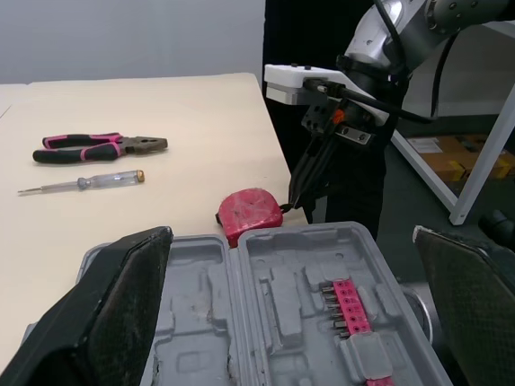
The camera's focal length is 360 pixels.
[INFO] depth of the screwdriver (cm): 39.2
[INFO] the pliers long side (cm): 15.2
[INFO] the pliers depth value (cm): 42.3
